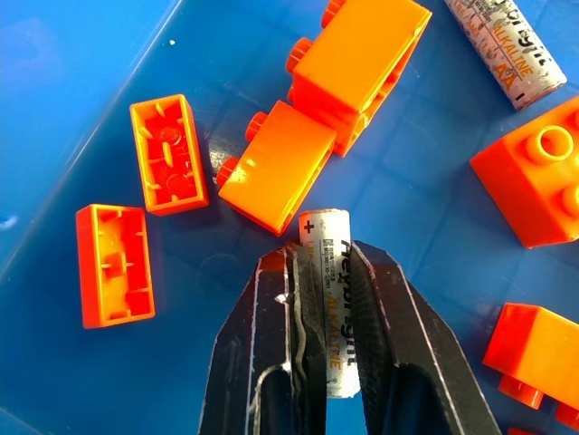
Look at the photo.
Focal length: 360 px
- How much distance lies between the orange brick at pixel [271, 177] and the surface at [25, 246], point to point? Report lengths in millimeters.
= 85
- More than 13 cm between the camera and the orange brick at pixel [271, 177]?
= no
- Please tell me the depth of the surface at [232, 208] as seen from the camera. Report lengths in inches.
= 4.7
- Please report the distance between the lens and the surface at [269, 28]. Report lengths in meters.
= 0.128
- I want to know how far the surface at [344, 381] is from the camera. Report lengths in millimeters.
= 92
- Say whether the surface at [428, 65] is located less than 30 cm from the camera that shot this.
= yes
